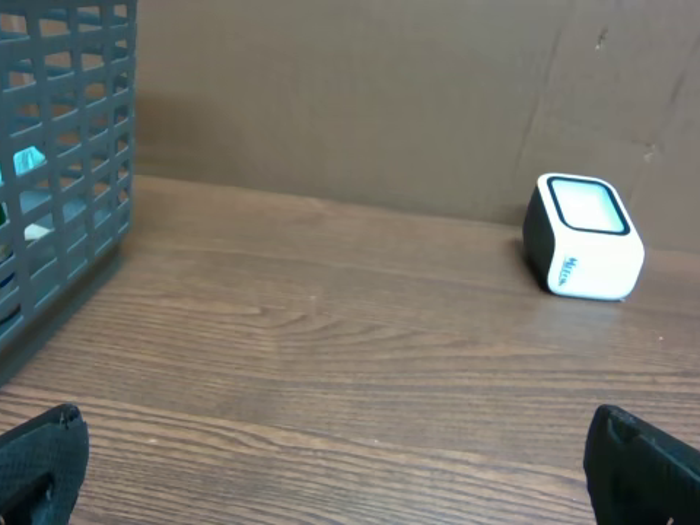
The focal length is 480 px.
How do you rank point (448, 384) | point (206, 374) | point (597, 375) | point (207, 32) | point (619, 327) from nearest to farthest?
1. point (206, 374)
2. point (448, 384)
3. point (597, 375)
4. point (619, 327)
5. point (207, 32)

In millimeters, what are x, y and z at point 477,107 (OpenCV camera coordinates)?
(149, -182, 560)

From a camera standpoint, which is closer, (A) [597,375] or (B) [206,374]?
(B) [206,374]

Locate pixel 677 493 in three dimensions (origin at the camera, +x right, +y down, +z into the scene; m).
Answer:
(0.050, 0.035, 0.074)

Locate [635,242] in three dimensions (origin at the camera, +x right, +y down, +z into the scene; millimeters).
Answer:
(276, -19, 469)

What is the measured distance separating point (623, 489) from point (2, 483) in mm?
104

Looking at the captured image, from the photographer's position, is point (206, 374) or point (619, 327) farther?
point (619, 327)

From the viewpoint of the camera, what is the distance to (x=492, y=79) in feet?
1.785

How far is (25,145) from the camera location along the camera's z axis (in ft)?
0.813

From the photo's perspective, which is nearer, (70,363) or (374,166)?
(70,363)

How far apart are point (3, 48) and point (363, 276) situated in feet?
1.080

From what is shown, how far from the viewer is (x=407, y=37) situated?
1.737ft

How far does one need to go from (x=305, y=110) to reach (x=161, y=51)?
185 millimetres

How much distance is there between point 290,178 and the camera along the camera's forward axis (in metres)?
0.621

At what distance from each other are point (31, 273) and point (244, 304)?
0.160 m

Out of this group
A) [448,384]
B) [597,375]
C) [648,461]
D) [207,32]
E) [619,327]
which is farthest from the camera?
[207,32]

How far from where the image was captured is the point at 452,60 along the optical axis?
0.538 m

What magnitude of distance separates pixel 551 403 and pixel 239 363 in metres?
0.229

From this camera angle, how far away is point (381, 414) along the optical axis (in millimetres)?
319

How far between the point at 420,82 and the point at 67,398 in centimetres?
47.2

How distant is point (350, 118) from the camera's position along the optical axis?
578 mm

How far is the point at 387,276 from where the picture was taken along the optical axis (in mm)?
474

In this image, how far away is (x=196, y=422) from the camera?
11.52 inches
